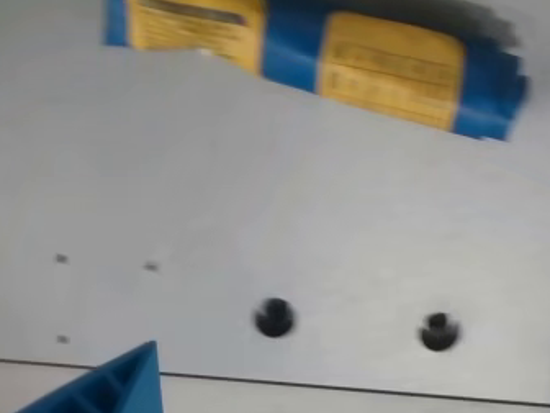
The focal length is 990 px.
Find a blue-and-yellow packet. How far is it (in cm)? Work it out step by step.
Pixel: (462, 86)
Edges: (301, 90), (324, 1)
Apparent span = √((324 - 301)² + (90 - 1)²) = 92 px
Physical span ≈ 3.1 cm
Distance = focal length · physical span / apparent span = 990 · 3.1 / 92 = 33.4 cm
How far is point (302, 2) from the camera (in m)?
0.35
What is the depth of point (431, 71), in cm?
34.9
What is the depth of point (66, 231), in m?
0.41
